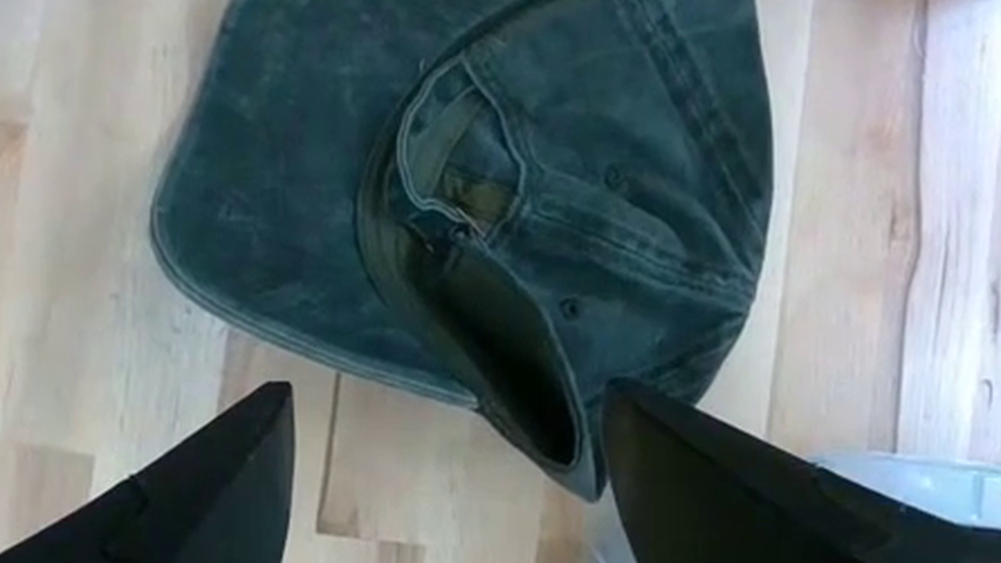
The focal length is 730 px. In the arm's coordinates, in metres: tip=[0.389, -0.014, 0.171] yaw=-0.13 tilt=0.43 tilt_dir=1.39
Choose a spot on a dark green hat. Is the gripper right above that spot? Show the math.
Dark green hat: pixel (353, 187)
Spot straight below the gripper: (419, 384)
Offset right in the image ≈ -0.023 m
Offset up in the image ≈ 0.073 m
Image right, in the arm's axes = (cos(yaw), sin(yaw)) = (cos(-0.13), sin(-0.13)) = (0.992, -0.130)
Image up, in the arm's axes = (-sin(yaw), cos(yaw)) = (0.130, 0.992)
Move = offset right × image right + offset up × image up = -0.023 × (0.992, -0.130) + 0.073 × (0.130, 0.992) = (-0.013, 0.075) m
Target = tip + move = (0.389, -0.014) + (-0.013, 0.075) = (0.376, 0.061) m
Length of the move = √((-0.013)² + 0.075²) = 0.076 m
Lined up (within 0.02 m)? 0.076 ≥ 0.02, so no
